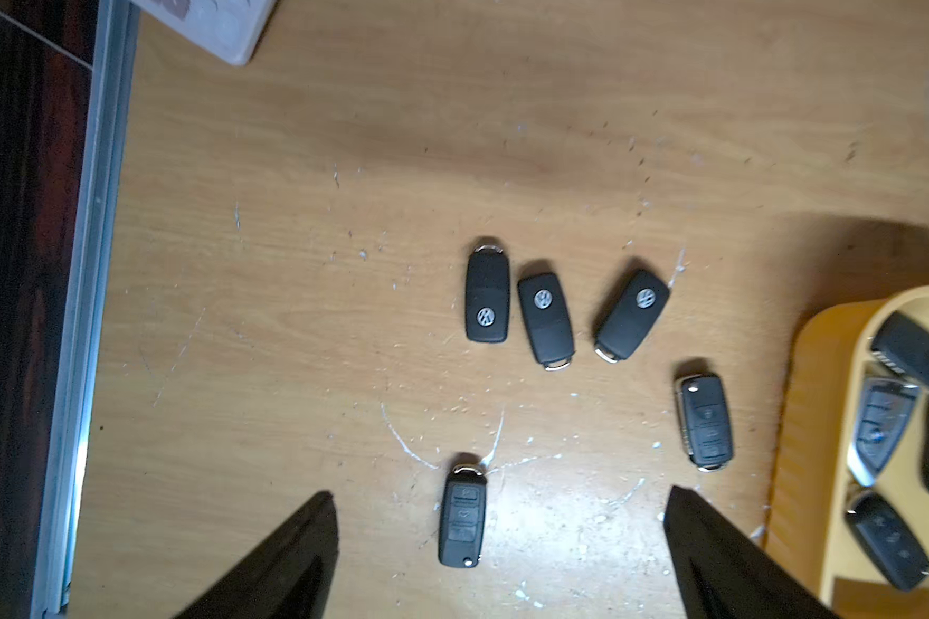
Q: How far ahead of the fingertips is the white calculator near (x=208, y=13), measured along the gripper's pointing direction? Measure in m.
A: 0.268 metres.
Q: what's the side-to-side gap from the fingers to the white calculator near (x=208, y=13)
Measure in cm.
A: Left 21.7 centimetres.
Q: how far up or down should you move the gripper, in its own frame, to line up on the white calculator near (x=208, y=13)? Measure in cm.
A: Up 15.2 centimetres.
